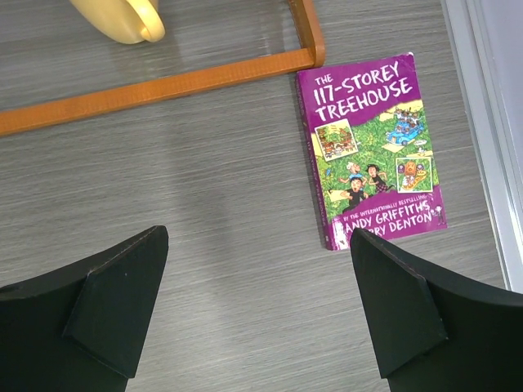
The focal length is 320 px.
Q: Where does the purple booklet sit laterally compared with the fingertips (m)? Answer in JSON. Count right as positive.
A: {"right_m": 0.116}
Q: Along the approach axis only, how far from the fingertips to the yellow mug (m)? Answer in JSON.
A: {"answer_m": 0.218}
Q: How far does the arm still need to advance before the fingertips are even with the purple booklet (m)? Answer in JSON.
A: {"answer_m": 0.181}
Q: Which way to the yellow mug from the tool tip, left or right? Answer in JSON.
A: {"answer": "left"}
